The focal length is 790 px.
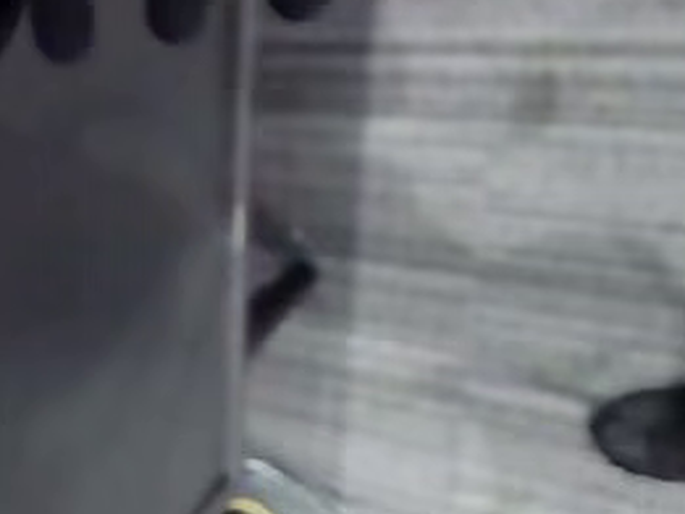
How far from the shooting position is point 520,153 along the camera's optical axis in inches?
21.72

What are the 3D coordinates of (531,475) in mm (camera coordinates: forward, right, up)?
(633, 129, -154)

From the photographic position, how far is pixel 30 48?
23.1 centimetres

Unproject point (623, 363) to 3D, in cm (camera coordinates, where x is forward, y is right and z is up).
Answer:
(58.4, 17.8, -6.6)

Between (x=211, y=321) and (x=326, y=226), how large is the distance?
217 mm

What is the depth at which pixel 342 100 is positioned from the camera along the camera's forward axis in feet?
1.87

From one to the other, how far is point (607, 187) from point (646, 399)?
14.5 cm

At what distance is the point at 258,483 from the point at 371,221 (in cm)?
26.7

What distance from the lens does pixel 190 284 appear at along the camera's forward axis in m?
0.38

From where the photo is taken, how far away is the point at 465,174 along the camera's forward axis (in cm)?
56.7

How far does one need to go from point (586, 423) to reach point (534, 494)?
0.07 m

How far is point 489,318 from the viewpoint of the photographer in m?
0.60

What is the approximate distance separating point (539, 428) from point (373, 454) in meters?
0.13

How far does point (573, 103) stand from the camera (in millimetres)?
532

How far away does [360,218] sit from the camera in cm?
59.9

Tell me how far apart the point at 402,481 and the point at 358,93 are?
1.013 feet

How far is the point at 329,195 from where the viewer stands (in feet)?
1.97

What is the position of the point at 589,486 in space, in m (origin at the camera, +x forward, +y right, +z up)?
(0.621, 0.163, -0.156)
